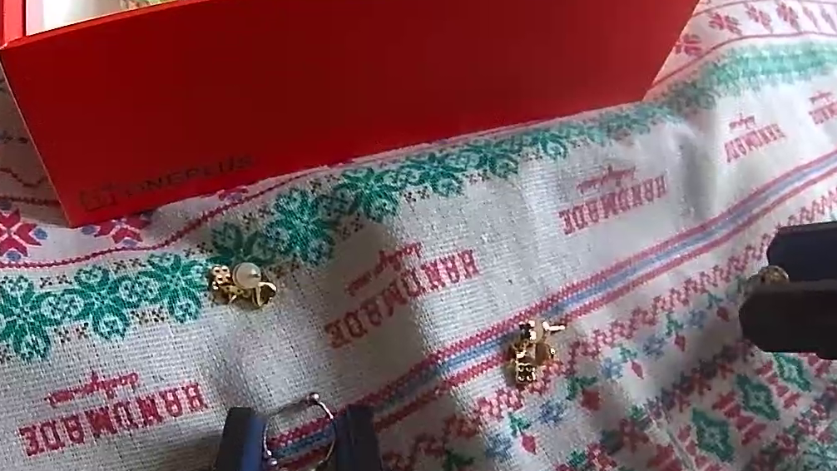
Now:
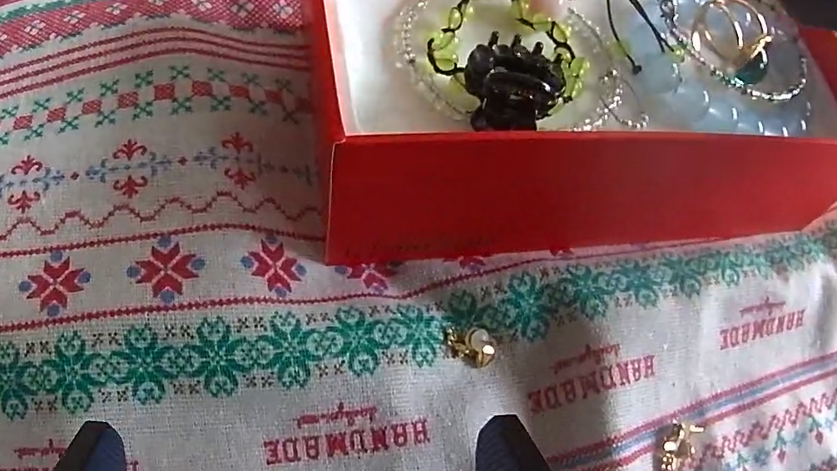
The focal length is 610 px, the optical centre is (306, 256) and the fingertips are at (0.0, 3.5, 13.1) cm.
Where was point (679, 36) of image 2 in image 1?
out of view
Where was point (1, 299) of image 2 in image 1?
out of view
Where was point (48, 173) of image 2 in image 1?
out of view
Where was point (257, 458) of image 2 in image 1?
[15, 449]
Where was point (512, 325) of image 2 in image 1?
[288, 250]
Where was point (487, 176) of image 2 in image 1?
[186, 60]
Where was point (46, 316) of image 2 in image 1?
out of view
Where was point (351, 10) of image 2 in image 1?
out of view
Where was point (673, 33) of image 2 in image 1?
out of view
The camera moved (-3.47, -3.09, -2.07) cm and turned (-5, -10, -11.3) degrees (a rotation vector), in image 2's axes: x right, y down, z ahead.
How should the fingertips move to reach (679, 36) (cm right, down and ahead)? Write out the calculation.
Match in image 1: out of view, so can't triangulate
Depth ≈ 14.8 cm
Right of the camera ≈ 11.1 cm
Down from the camera ≈ -6.5 cm
From the fingertips = (right, down, depth) - fingertips = (11.1, -6.5, 14.8) - (0.0, 3.5, 13.1) = (11.1, -10.0, 1.7) cm
Between the fingers? no
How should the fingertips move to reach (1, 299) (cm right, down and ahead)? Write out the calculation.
Match in image 1: out of view, so can't triangulate
Depth ≈ 14.4 cm
Right of the camera ≈ -7.9 cm
Down from the camera ≈ 1.1 cm
From the fingertips = (right, down, depth) - fingertips = (-7.9, 1.1, 14.4) - (0.0, 3.5, 13.1) = (-7.9, -2.4, 1.3) cm
Between the fingers? no
